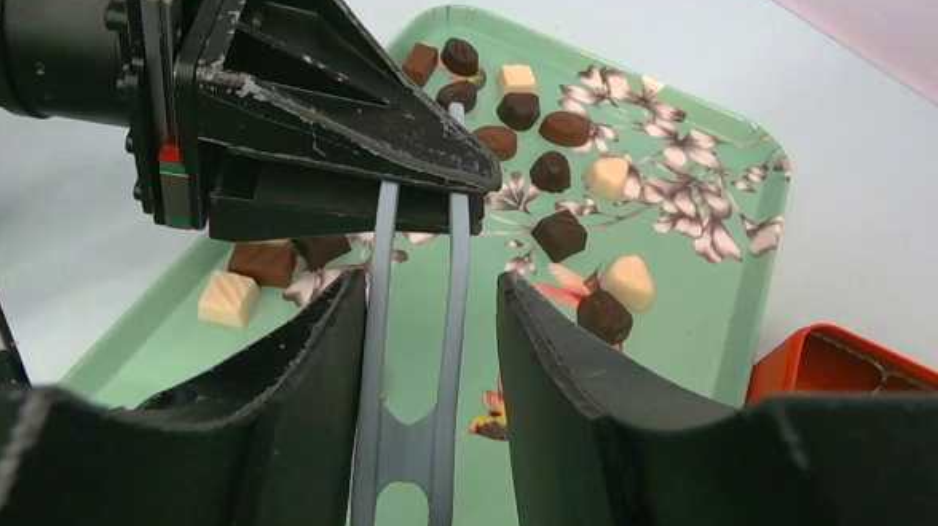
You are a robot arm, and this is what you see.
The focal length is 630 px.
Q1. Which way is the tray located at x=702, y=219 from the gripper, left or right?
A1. Right.

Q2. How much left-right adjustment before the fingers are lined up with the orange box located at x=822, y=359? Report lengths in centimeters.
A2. 20.8 cm to the right.

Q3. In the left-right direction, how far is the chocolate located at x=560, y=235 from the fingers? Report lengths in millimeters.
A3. 78 mm to the right.

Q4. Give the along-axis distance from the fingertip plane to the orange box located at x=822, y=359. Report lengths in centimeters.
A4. About 6.7 cm.

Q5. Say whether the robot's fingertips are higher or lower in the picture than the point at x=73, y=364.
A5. Higher.

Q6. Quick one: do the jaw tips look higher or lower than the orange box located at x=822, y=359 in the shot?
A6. Higher.

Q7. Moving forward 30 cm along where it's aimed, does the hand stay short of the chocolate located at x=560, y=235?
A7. No.

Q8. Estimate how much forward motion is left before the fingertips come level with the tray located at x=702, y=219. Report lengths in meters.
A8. About 0.186 m.

